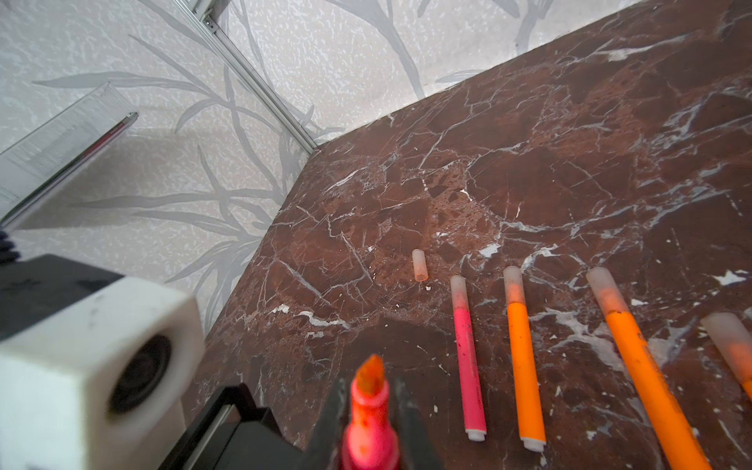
Q: If you pan a magnifier upward starting at the photo's bottom edge, which of the capped pink pen at (468,357) or the loose cap at (420,265) does it pass over first?
A: The capped pink pen.
Q: Coming at the loose cap at (420,265) from the side opposite the gripper: is that from the left or right in the image?
A: Right.
Q: Does the capped pink pen at (468,357) fail to be farther from the camera than the red-pink pen at (368,443)?
A: No.
Q: If the gripper slid straight sideways into the loose cap at (420,265), which side of the loose cap at (420,265), as the camera sees it, would not take the hit, left or right?
A: Right.
